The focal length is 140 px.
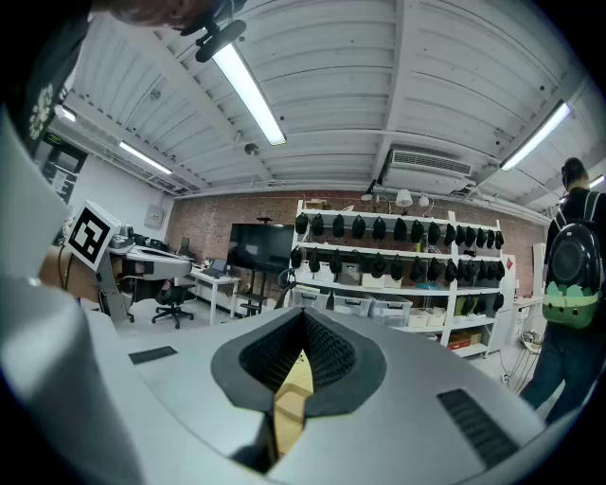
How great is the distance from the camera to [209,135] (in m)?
1.789

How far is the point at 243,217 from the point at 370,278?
262.7cm

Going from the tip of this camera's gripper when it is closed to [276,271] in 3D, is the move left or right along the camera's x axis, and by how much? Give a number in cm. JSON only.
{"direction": "left", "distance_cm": 37.8}

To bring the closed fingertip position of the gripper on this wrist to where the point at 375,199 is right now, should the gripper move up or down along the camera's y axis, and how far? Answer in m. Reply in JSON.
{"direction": "up", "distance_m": 0.583}

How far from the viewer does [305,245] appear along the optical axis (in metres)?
1.704

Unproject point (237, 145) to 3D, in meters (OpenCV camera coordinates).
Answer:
(-0.958, -1.342, 1.754)

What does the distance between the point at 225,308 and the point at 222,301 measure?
14.7 cm

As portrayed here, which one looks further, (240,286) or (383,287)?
(240,286)

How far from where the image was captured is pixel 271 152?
2.198 m

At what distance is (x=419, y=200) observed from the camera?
1.565 meters

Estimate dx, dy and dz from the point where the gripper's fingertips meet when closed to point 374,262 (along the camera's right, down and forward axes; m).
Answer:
(0.755, 0.205, 1.312)

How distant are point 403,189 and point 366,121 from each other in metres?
0.960

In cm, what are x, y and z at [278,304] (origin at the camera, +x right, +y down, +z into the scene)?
(-18.8, 50.1, 102.4)

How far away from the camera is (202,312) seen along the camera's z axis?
7.420ft

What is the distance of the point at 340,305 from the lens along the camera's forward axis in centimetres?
149.8

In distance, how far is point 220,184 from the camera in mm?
3511

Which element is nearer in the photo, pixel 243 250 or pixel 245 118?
pixel 245 118

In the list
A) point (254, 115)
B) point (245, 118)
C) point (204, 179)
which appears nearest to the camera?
point (254, 115)

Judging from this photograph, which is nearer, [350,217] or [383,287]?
[383,287]

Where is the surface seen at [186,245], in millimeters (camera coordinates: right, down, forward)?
(-2715, 171, 2778)

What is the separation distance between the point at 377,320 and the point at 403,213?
1290 mm

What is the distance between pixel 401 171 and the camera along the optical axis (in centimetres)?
167.4

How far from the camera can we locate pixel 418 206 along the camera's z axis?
2010 mm

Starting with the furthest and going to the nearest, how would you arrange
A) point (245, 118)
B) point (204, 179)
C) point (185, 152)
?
point (204, 179), point (185, 152), point (245, 118)

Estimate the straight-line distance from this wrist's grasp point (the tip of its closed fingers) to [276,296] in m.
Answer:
2.437

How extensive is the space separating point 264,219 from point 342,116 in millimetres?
1791

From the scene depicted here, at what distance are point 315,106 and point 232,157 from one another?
73.97 inches
